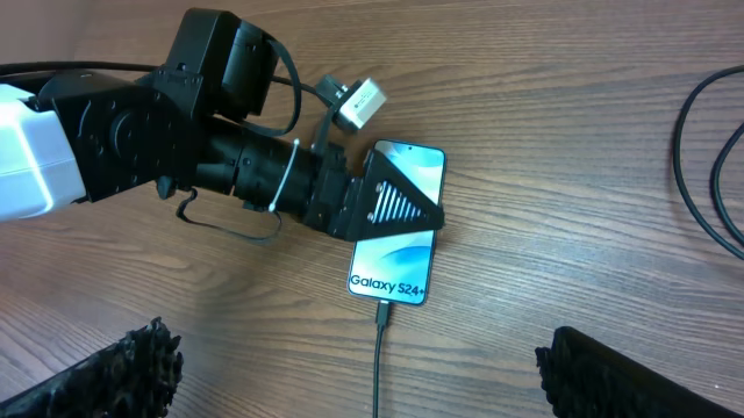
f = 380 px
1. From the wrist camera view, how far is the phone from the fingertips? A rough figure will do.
Around 11 inches
